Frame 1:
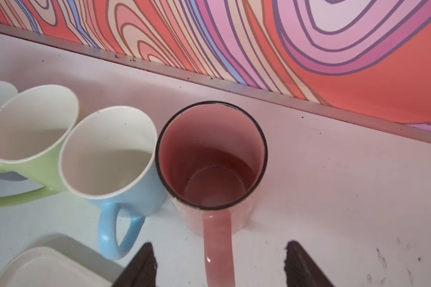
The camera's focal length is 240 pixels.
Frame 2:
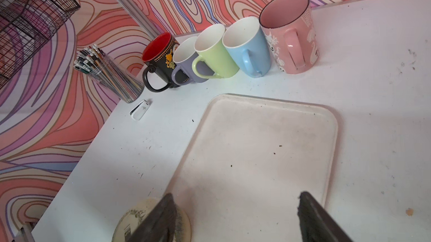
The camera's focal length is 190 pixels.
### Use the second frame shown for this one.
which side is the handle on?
right

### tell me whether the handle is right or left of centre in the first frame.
left

